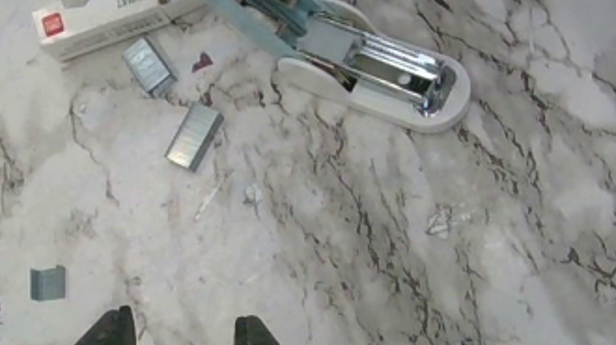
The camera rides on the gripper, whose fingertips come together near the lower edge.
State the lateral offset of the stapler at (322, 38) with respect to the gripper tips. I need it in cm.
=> 4.7 cm to the right
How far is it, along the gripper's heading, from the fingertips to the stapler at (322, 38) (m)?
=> 0.140 m
